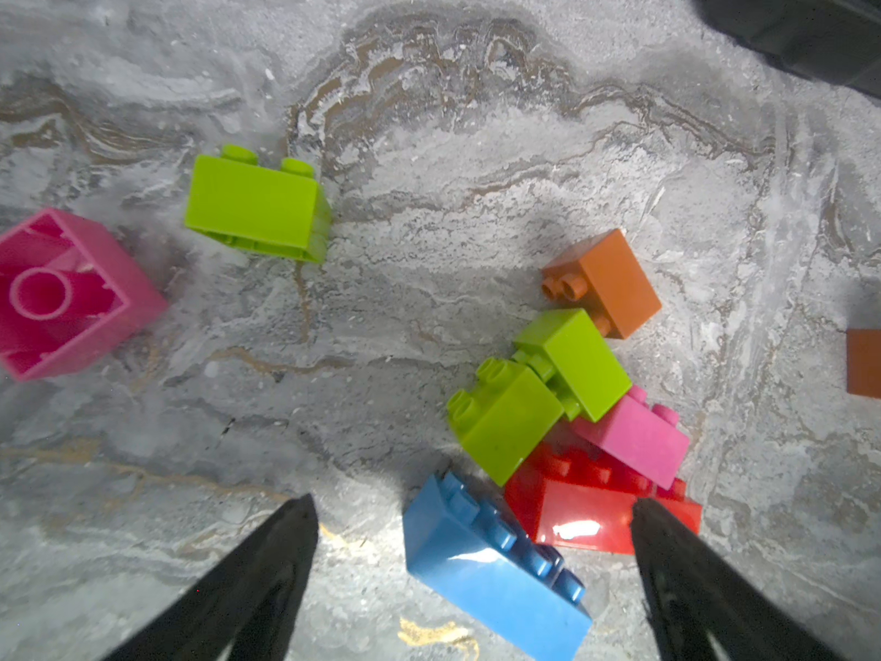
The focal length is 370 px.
**A gripper heading camera-right to come level with the orange brick located at column 611, row 280 halts here. Which error is this, overshot or stopped short?**
stopped short

**Picture a shutter sliding down over the image from the top. Which gets covered first: the orange brick located at column 611, row 280 or the light blue brick located at column 490, row 567?**
the orange brick

**Looking through the wrist camera, on which side of the gripper would you not find the upturned pink brick located at column 51, row 291: left or right?**
right

**Mirror the photo across its vertical centre line. From the upturned pink brick located at column 51, row 291, which way is the light blue brick located at column 490, row 567 now, left or right?**
left

**If a person described the long red brick located at column 577, row 517 as being to the left of the lone lime brick located at column 256, row 206 here, did they get it right?**
no

